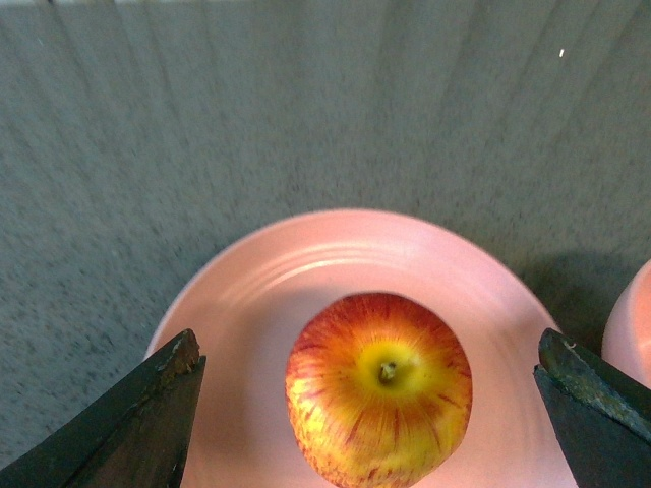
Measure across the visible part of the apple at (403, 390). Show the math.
Physical span ≈ 6.4 cm
Endpoints: (286, 390), (471, 390)
Span in the image = 471 - 286 = 185 px
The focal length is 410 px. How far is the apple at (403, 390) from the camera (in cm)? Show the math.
Depth = focal length × physical span / span in the image = 410 × 6.4 / 185 = 14.2 cm
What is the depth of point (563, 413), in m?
0.089
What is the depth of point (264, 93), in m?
0.343
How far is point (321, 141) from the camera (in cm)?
30.9
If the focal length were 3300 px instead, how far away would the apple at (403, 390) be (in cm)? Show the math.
Depth = focal length × physical span / span in the image = 3300 × 6.4 / 185 = 114.2 cm
